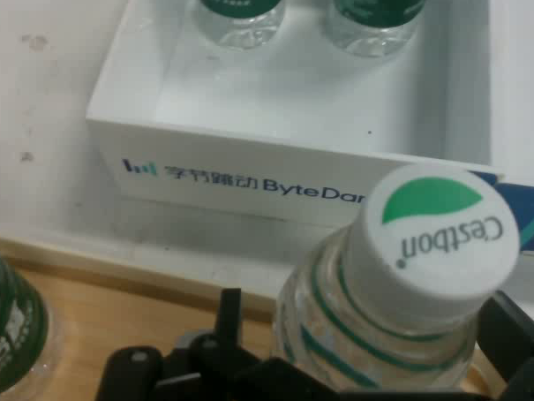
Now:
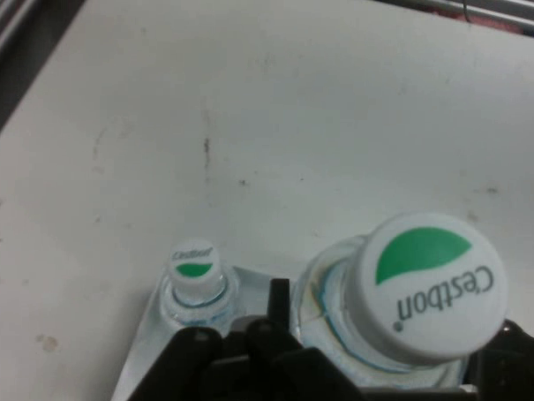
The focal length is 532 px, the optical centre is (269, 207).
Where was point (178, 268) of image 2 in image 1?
out of view
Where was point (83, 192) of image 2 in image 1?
out of view
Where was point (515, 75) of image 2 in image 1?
out of view
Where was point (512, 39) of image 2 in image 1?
out of view
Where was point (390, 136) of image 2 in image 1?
out of view
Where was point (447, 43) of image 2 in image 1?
out of view
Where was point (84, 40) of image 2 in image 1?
out of view
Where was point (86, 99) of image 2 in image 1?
out of view
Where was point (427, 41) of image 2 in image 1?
out of view
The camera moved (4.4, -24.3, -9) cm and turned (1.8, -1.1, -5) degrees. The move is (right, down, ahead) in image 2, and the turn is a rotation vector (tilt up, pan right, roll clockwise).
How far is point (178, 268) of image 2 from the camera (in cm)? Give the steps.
In image 1: out of view, so can't triangulate
Estimated depth ≈ 31.6 cm
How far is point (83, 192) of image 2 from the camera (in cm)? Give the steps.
In image 1: out of view, so can't triangulate
Estimated depth ≈ 55.2 cm
